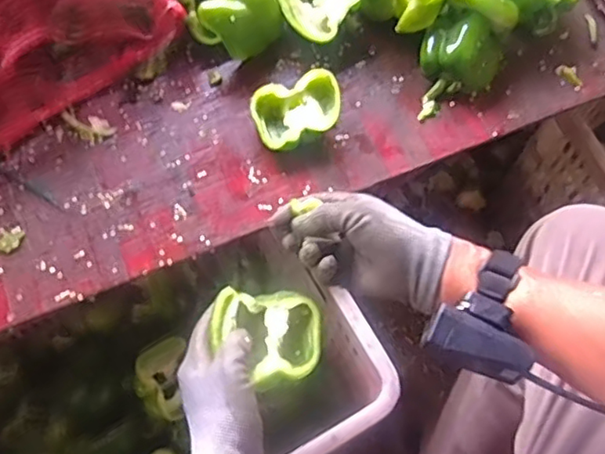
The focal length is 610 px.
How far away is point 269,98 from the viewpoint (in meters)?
0.60

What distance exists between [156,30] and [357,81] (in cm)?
21.5

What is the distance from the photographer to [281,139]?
0.59 m

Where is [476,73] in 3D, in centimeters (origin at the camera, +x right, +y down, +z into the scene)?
(17.8, -15.7, 62.1)

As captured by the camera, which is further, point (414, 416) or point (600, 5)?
point (414, 416)

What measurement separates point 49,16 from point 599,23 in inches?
23.71

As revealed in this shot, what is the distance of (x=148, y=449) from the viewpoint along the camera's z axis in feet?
2.28

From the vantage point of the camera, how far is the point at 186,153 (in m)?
0.60

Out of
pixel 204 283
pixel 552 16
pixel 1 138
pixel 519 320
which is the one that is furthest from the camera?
pixel 204 283

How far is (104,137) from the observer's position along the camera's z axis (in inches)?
23.83

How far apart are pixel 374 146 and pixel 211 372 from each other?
0.29 m

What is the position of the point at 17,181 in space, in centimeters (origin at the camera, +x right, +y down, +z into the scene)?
(-27.1, -4.4, 57.7)

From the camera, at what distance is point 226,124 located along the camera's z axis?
0.61m

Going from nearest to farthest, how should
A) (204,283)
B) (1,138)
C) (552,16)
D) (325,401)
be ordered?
(1,138) → (552,16) → (325,401) → (204,283)

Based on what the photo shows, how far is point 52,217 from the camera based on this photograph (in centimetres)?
56.2

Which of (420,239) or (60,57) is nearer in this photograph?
(420,239)

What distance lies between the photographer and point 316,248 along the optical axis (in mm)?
481

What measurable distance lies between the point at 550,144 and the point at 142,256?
1.803 ft

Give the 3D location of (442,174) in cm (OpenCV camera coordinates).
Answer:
(22.3, -8.3, 96.9)

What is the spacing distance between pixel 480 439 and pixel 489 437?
0.034 feet

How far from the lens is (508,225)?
0.96 m

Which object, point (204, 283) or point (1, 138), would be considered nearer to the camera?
point (1, 138)

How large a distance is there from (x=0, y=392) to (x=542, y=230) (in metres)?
0.68
